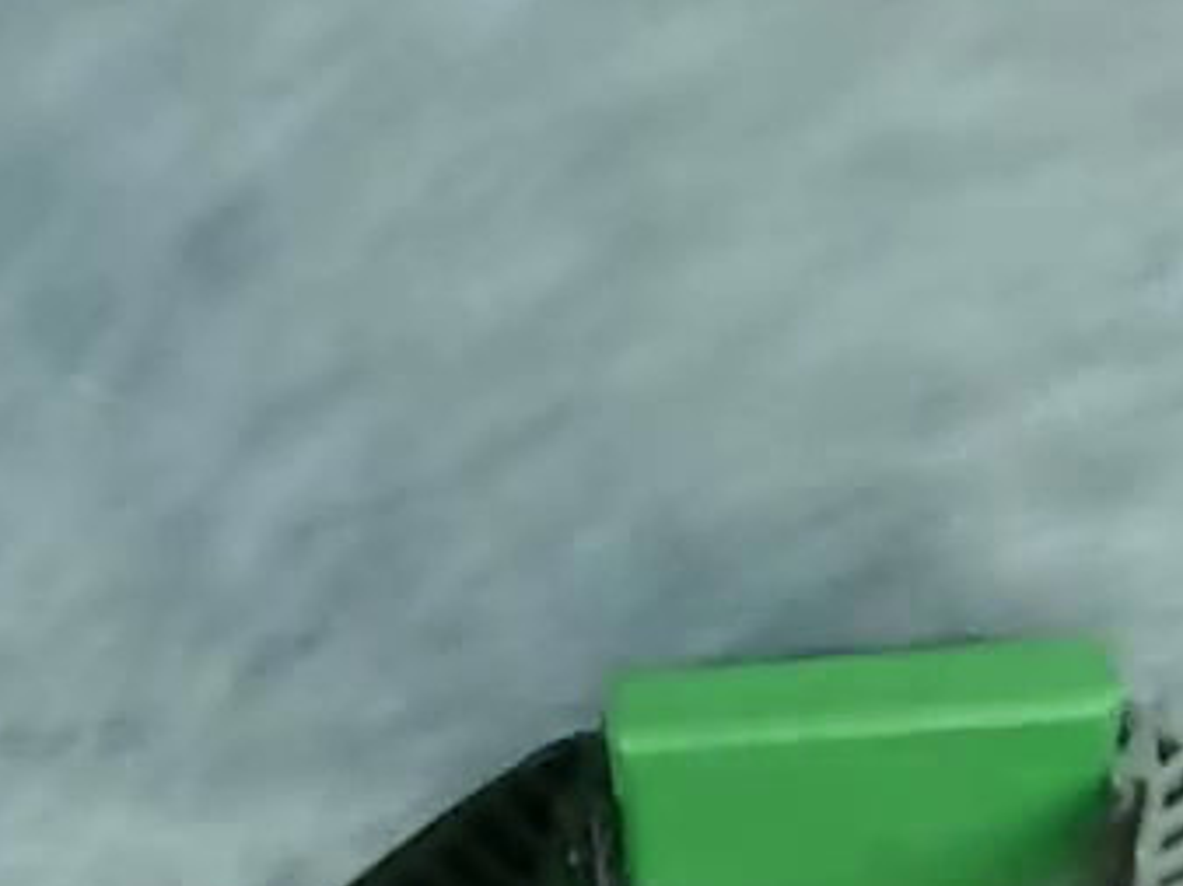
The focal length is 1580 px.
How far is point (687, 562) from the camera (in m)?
0.115
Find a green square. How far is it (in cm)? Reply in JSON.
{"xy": [838, 821], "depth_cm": 11.6}
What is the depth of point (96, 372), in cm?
10.0
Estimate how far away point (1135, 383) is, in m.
0.109
